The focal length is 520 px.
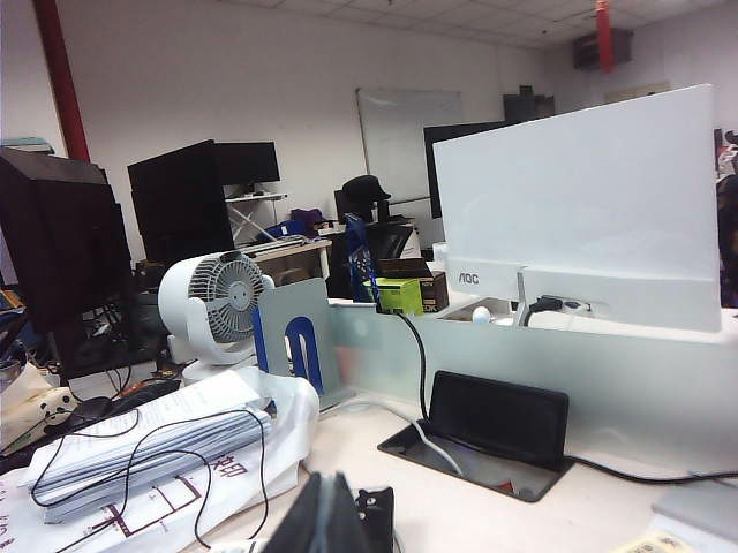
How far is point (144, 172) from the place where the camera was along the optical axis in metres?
2.092

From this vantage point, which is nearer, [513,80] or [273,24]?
[273,24]

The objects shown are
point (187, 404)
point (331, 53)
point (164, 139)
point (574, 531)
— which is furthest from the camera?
point (331, 53)

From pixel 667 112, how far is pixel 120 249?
1432 mm

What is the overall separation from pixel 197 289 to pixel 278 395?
0.344 m

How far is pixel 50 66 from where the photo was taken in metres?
3.621

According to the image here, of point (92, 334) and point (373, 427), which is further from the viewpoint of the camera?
point (92, 334)

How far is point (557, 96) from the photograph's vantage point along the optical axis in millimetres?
6907

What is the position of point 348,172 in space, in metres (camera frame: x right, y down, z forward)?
(-0.265, -1.008, 5.145)

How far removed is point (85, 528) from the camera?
2.150 feet

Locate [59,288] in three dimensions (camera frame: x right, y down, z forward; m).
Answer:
(-0.710, 0.031, 1.182)

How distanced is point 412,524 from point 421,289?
68.1cm

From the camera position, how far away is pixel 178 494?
69.7 cm

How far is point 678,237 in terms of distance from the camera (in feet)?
2.322

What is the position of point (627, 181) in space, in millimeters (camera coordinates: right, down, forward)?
(357, -132, 747)

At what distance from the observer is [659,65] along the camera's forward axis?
597.3cm

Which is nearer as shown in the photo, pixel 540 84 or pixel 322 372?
pixel 322 372

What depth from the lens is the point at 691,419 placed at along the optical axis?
61.8cm

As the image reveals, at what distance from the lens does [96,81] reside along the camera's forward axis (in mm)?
3807

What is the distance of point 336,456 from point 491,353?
28.3 centimetres

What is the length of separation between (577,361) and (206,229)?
1.395 m

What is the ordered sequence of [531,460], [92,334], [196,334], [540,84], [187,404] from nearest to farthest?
1. [531,460]
2. [187,404]
3. [196,334]
4. [92,334]
5. [540,84]

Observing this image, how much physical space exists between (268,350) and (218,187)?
899 millimetres
